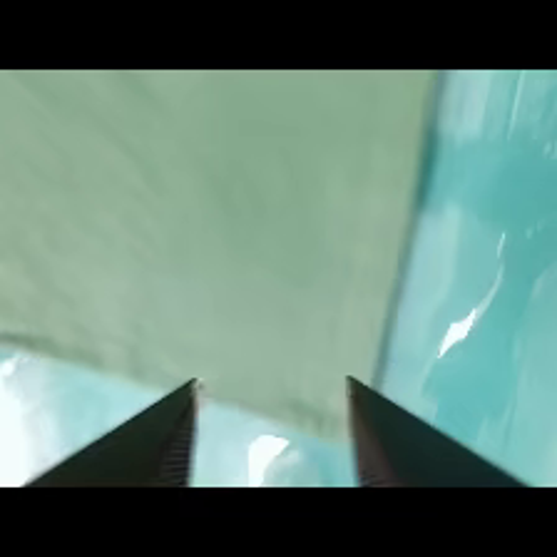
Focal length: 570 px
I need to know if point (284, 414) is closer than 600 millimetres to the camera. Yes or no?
yes
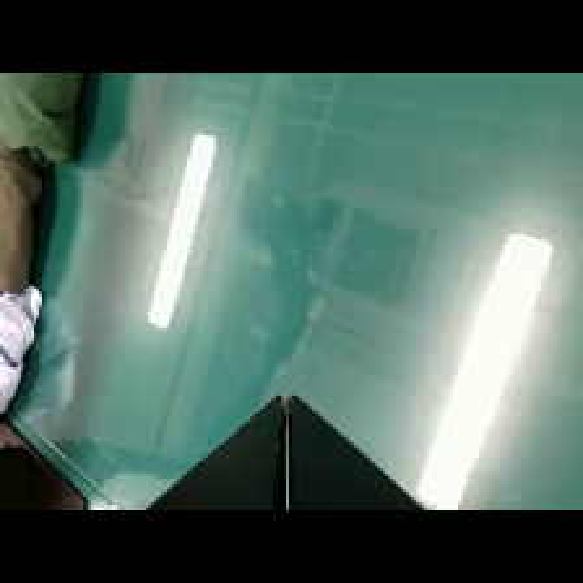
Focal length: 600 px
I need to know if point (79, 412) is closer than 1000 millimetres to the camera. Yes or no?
yes
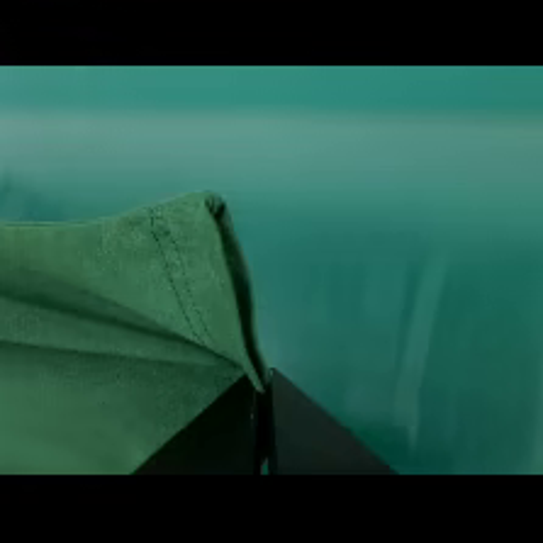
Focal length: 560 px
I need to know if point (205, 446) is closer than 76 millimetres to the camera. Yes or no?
no
